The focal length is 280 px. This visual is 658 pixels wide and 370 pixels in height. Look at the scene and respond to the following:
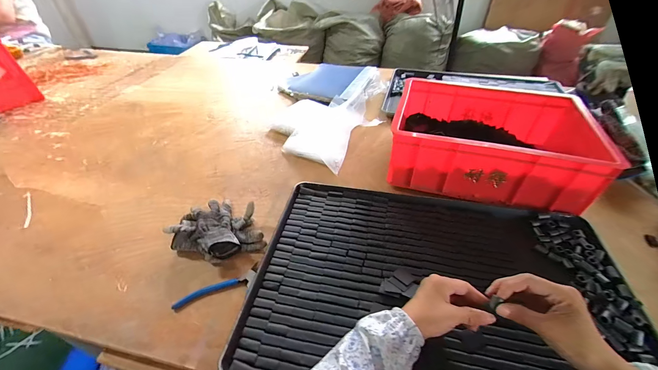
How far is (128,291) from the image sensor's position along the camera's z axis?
486 mm

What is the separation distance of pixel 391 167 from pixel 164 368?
0.543m

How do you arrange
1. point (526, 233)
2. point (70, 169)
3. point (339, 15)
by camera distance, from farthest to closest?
1. point (339, 15)
2. point (70, 169)
3. point (526, 233)

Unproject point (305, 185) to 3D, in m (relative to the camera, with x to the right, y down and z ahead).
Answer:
(-0.054, 0.000, 0.654)

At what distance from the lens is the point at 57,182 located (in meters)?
0.709

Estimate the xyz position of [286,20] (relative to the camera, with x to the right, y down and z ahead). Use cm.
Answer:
(-36.3, -142.1, 244.8)

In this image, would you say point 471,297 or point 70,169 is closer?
point 471,297

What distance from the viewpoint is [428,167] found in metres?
0.613

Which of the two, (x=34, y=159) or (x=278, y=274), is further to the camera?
(x=34, y=159)

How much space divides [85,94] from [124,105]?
0.226m

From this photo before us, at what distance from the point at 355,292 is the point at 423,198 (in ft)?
0.902

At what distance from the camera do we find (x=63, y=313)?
1.513 ft

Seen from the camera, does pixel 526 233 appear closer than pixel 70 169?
Yes

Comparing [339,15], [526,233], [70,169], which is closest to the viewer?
[526,233]

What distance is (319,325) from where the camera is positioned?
0.428 meters

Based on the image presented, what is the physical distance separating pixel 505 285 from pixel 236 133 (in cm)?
77.7

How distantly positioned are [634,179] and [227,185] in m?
0.944

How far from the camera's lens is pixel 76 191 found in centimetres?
68.5

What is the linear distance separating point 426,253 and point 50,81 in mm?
1580

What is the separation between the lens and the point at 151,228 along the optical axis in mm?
592

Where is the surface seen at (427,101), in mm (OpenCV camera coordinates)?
(276, -233, 797)

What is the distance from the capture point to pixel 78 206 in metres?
0.647

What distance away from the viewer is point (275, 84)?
1.141m
